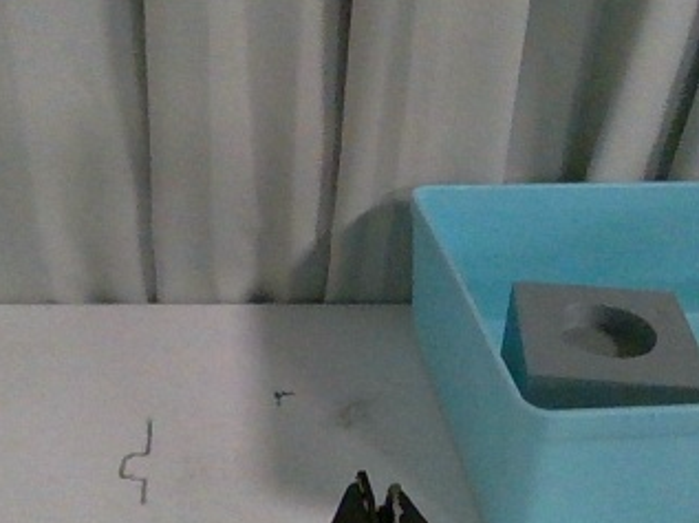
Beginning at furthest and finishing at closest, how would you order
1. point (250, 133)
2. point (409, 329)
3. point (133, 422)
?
1. point (409, 329)
2. point (250, 133)
3. point (133, 422)

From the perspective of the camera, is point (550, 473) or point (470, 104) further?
point (470, 104)

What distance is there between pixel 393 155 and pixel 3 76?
23.9 cm

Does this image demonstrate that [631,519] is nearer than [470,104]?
Yes

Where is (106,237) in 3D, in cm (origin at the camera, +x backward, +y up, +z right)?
(-57.9, 1.6, -16.2)

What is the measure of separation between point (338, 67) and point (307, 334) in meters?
0.175

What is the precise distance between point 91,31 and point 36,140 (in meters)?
0.077

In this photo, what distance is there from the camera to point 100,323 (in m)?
0.587

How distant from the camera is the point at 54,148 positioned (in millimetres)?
534

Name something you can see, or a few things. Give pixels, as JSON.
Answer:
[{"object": "box", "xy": [678, 482]}]

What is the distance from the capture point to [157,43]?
1.645ft

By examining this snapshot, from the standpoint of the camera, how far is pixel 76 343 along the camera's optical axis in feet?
1.850

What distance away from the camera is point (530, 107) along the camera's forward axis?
0.575 metres

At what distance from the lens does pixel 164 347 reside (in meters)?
0.568

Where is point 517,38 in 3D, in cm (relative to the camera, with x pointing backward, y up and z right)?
(-53.3, 13.0, 9.7)

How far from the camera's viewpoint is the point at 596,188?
1.919 ft

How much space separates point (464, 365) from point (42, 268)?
0.970 feet

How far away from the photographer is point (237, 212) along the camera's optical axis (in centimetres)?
57.6
